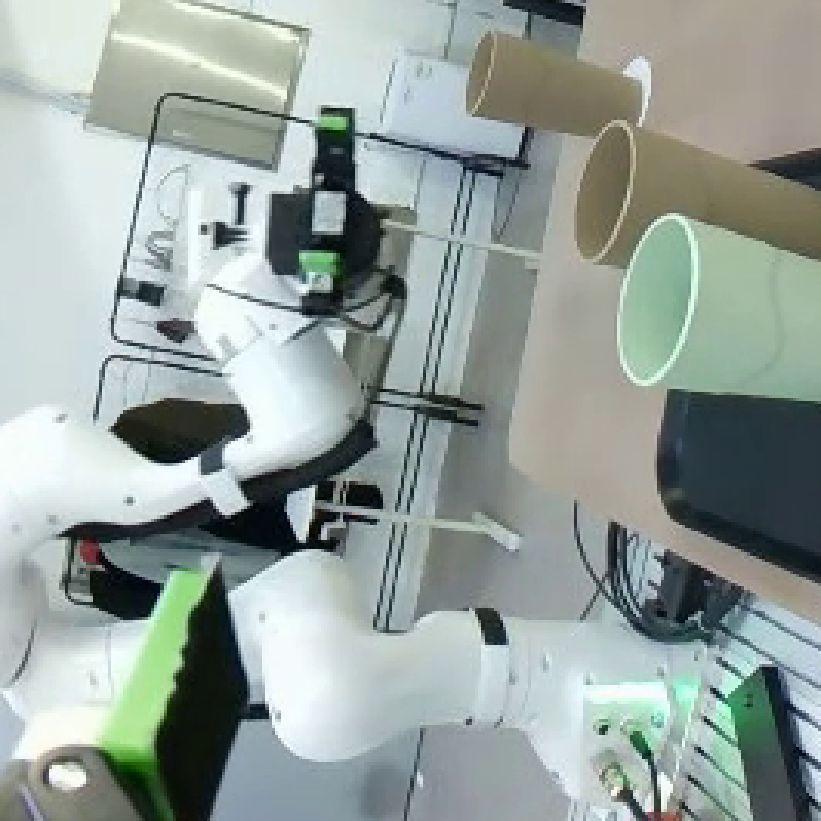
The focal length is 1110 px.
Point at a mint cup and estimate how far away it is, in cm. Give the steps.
Location: (726, 316)
Endpoints: (759, 395), (800, 259)
Size in pixels = √((800 - 759)² + (395 - 259)²) = 142 px
Physical size ≈ 7.0 cm
Distance = focal length × physical size / size in pixels = 1110 × 7.0 / 142 = 54.7 cm
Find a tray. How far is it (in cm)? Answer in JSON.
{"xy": [800, 486], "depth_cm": 66.4}
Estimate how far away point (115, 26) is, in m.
4.288
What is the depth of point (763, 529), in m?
0.697
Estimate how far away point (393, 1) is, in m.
4.575
